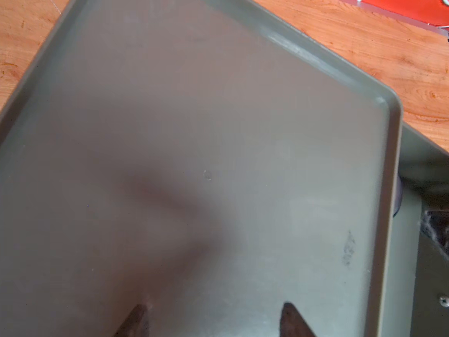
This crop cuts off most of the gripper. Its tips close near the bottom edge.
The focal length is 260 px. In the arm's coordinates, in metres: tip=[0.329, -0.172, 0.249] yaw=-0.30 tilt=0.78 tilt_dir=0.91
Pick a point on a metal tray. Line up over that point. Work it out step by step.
Metal tray: pixel (180, 173)
Spot straight below the gripper: (195, 304)
Error right in the picture ≈ -0.009 m
Error up in the picture ≈ 0.056 m
Picture right, in the arm's axes = (cos(yaw), sin(yaw)) = (cos(-0.30), sin(-0.30)) = (0.955, -0.296)
Picture up, in the arm's axes = (-sin(yaw), cos(yaw)) = (0.296, 0.955)
Move = error right × picture right + error up × picture up = -0.009 × (0.955, -0.296) + 0.056 × (0.296, 0.955) = (0.008, 0.056) m
Target = tip + move = (0.329, -0.172) + (0.008, 0.056) = (0.337, -0.116) m
Distance to move = √(0.008² + 0.056²) = 0.057 m
Lined up before moving (within 0.02 m)? 0.057 ≥ 0.02, so no
